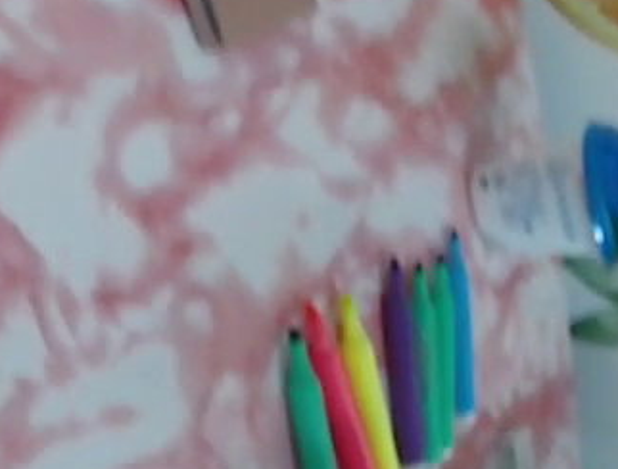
### How far does the camera sit from pixel 365,302? In mm, please. Answer in JSON.
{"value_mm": 434}

### camera to pixel 240,281 distance pls
In mm, please. Answer in JSON.
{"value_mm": 354}

### Let me check the distance from pixel 240,281 to pixel 137,298. In mm, please. Answer in JSON.
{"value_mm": 62}

### the depth at pixel 202,414? In mm, please. Answer in JSON.
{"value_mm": 327}

